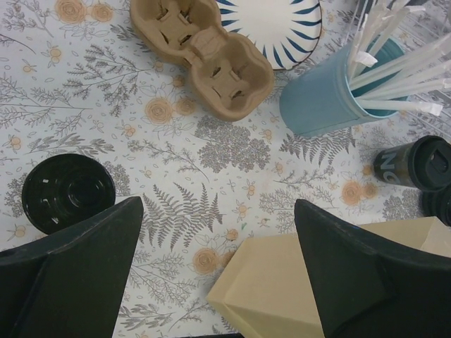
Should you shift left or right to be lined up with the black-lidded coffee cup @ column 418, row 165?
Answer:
Right
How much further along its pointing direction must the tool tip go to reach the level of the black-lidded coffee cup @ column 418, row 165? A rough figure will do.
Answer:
20 cm
